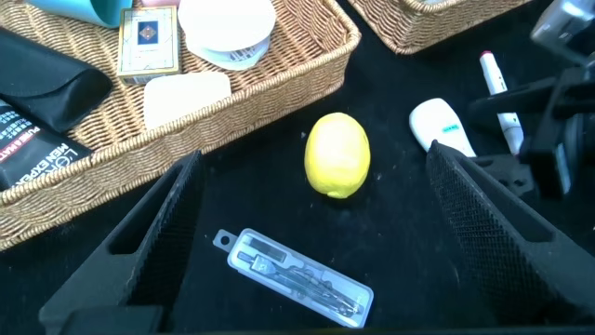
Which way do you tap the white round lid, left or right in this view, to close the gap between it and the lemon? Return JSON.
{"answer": "right"}
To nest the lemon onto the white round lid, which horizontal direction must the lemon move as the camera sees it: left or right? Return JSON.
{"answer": "left"}
